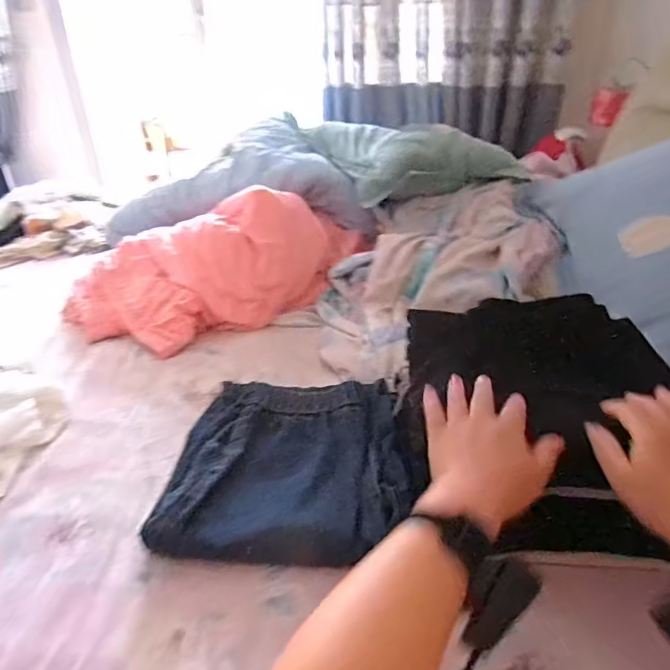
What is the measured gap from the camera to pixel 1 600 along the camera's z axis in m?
0.49

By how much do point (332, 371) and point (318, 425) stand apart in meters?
0.20

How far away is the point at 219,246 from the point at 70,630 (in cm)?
69.4

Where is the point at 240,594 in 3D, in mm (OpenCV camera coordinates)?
(-95, 261, 495)

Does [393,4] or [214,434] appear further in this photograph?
[393,4]

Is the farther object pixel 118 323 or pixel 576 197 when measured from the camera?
pixel 576 197

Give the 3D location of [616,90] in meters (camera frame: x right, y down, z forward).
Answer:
(1.226, -1.064, 2.144)

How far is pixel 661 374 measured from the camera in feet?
1.85

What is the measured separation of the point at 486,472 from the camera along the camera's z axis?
38.9 cm

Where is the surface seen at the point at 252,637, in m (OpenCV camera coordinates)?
(-0.077, 0.281, 0.458)

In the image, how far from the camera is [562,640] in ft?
1.46

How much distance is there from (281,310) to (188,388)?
0.30 metres

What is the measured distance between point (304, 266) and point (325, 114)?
6.370ft

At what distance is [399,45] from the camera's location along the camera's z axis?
254.5 centimetres

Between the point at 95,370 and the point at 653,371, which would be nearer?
the point at 653,371

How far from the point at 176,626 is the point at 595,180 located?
4.080 feet

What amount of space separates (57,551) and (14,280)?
2.935 ft

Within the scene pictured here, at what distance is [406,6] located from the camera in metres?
2.47

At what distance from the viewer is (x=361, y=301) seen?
3.203 feet

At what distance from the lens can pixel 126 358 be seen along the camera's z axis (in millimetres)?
875

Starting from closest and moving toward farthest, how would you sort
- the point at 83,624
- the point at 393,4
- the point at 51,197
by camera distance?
the point at 83,624 → the point at 51,197 → the point at 393,4

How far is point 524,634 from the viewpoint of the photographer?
1.476 feet

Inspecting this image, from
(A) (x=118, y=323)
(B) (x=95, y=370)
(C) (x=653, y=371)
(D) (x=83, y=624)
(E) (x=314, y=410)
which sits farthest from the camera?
(A) (x=118, y=323)
